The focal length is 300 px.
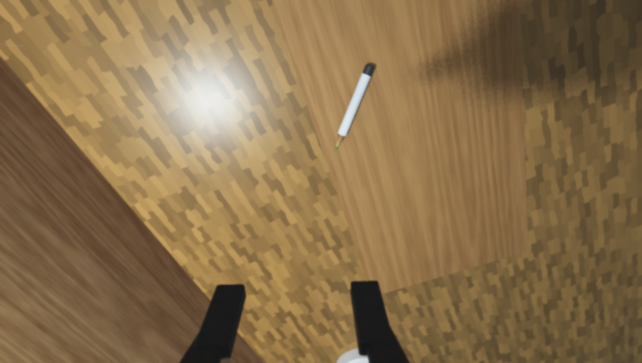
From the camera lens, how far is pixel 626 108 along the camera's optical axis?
1.270 ft

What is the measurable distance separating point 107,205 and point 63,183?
0.089 meters

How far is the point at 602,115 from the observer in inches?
15.30

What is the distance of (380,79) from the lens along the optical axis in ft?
1.147

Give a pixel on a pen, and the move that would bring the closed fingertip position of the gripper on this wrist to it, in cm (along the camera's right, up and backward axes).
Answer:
(354,103), offset (4.7, 13.0, -23.5)

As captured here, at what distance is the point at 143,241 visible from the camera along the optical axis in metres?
0.668

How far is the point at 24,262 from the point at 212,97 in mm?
380

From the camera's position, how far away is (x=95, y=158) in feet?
1.202

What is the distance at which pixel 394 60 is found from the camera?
1.123 ft

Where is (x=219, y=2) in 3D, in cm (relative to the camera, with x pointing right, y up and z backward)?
(-10.4, 18.2, -31.0)

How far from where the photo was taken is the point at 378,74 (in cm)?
34.7

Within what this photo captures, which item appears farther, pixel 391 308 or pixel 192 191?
pixel 391 308

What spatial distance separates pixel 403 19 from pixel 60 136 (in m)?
0.649

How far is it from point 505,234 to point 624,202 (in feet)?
0.586

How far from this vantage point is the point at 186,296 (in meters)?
0.723

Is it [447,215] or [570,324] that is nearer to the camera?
[447,215]

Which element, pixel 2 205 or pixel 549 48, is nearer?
pixel 549 48

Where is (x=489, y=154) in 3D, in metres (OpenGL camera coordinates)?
(0.221, 0.035, -0.398)
